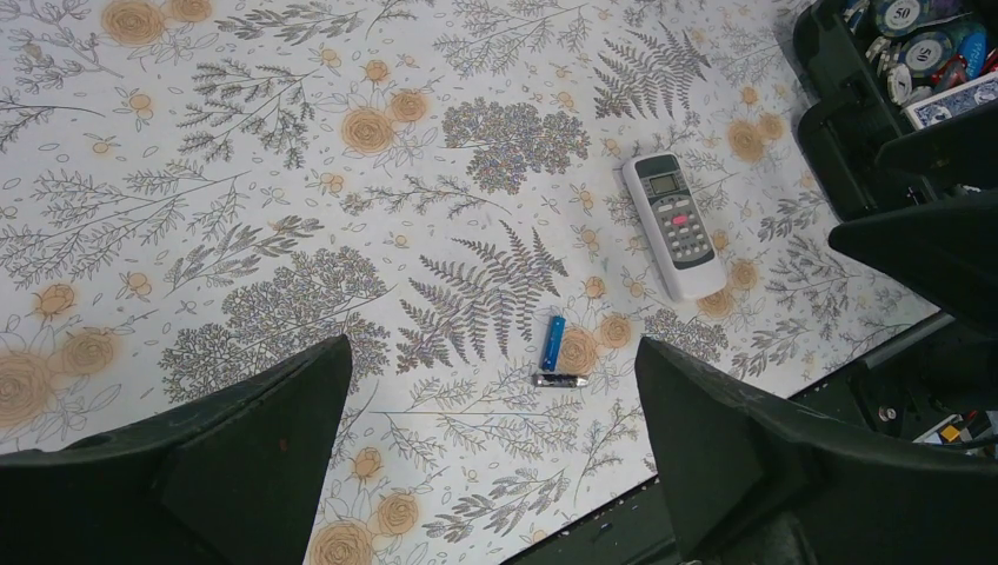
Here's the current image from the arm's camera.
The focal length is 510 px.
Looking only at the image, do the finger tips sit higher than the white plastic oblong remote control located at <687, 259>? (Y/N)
N.
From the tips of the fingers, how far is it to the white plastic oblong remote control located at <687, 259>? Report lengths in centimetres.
Around 32.7 centimetres, I'd say.
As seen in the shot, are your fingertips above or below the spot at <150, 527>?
The fingertips appear above the spot at <150, 527> in the shot.
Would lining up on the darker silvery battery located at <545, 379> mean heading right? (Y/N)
Y
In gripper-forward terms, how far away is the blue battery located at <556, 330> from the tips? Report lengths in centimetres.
Around 14.5 centimetres to go.
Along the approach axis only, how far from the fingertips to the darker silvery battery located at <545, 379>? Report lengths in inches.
The darker silvery battery located at <545, 379>: 4.4 inches.
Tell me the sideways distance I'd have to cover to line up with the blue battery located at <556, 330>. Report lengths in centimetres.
Should be 4.4 centimetres to the right.
